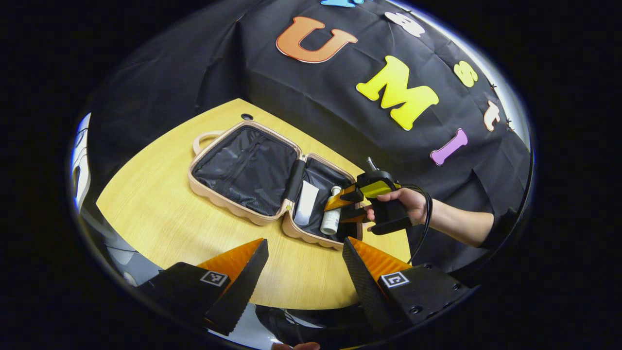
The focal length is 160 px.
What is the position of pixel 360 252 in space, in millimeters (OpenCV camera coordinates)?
(43, 72, 111)

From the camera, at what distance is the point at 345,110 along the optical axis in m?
0.572

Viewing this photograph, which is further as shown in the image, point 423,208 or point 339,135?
point 339,135

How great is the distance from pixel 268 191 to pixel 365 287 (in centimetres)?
29.2

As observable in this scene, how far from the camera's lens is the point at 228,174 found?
29.7cm

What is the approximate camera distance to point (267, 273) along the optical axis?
24.2 centimetres

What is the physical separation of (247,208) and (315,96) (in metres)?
0.535

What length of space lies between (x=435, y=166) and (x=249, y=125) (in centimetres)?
94.6

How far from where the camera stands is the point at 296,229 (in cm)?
29.8

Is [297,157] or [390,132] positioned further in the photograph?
[390,132]

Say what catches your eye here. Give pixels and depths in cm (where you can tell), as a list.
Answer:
- white pump bottle (331, 212): 39.1 cm
- white tube (306, 202): 40.0 cm
- suitcase (270, 182): 34.8 cm
- wooden table (160, 218)

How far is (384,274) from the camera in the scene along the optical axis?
0.073 metres

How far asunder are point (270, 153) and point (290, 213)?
0.196m

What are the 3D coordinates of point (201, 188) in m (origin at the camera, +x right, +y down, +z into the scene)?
(-0.208, 0.025, 0.240)

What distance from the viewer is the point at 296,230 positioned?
30.0 cm

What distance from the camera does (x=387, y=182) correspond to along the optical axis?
0.284m

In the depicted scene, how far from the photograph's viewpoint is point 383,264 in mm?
87

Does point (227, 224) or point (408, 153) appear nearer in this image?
point (227, 224)
